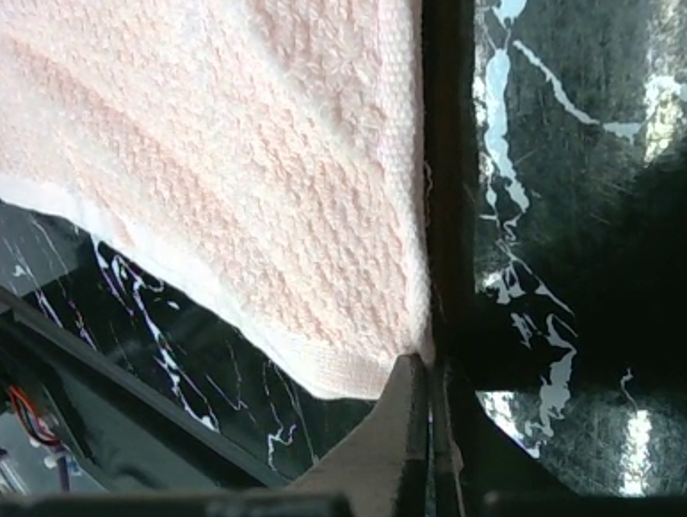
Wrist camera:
What distance is the spot at column 232, row 460 from the camera at?
A) 0.292 m B) 0.194 m

A) 0.292 m

Is the spot at column 447, row 120 farther from the camera than the spot at column 193, row 476?
A) No B) Yes

A) No

The spot at column 444, row 134 — depth?
A) 0.118 m B) 0.071 m

A) 0.118 m

What's the camera's distance to the spot at column 481, row 102?
A) 0.109 m B) 0.035 m C) 0.062 m

A) 0.109 m

Need depth of the spot at column 591, row 373 from the camera.
A) 0.473 m B) 0.119 m C) 0.059 m D) 0.237 m

B) 0.119 m

